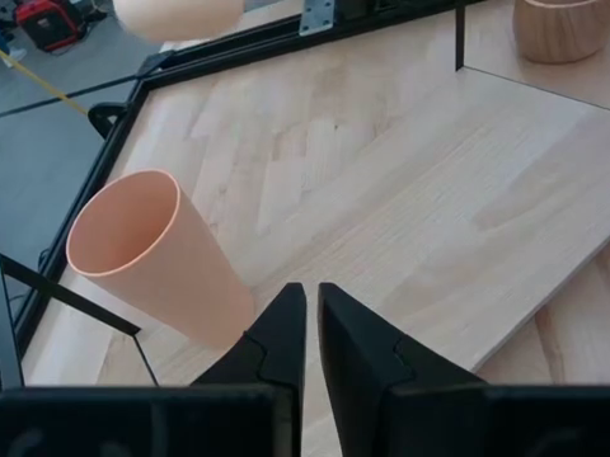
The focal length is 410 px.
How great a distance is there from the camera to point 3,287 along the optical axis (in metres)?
0.21

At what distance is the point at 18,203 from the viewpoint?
87.18 inches

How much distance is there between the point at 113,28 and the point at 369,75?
382.5 cm

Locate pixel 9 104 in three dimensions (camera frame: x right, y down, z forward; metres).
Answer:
(-2.417, -1.016, 3.175)

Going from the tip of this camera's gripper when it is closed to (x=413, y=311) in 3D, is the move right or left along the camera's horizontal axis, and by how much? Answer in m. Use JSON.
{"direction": "right", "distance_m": 0.071}

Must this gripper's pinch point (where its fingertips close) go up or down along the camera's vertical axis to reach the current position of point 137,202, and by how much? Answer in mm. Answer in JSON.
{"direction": "up", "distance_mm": 37}

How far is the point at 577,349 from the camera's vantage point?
0.28 m

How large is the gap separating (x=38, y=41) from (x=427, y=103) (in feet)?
14.54

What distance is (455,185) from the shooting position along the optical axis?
33.5cm

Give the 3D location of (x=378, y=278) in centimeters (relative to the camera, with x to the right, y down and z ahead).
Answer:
(5.3, 3.7, 30.5)

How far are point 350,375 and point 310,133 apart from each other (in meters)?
0.44

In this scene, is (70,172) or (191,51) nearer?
(191,51)

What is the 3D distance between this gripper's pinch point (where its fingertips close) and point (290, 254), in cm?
23.2

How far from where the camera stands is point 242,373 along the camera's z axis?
60 millimetres

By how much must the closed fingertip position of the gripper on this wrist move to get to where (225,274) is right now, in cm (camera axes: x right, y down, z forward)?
(-5.7, 1.2, 17.0)

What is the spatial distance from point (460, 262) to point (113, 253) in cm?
23.5

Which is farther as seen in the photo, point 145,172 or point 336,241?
point 336,241

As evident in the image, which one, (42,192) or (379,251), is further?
(42,192)

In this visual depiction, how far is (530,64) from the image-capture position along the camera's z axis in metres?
0.46

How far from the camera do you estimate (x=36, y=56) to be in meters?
3.70

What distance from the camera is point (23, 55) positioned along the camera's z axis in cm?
384.4

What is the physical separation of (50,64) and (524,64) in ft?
13.46

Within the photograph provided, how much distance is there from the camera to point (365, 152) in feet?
1.27

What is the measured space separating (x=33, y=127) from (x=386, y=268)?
3.25 meters

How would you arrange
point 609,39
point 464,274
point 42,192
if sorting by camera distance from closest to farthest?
1. point 464,274
2. point 609,39
3. point 42,192

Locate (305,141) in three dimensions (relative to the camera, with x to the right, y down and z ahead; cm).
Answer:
(0.0, -10.3, 49.1)

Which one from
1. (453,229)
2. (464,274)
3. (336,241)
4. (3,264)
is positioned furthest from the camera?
(336,241)
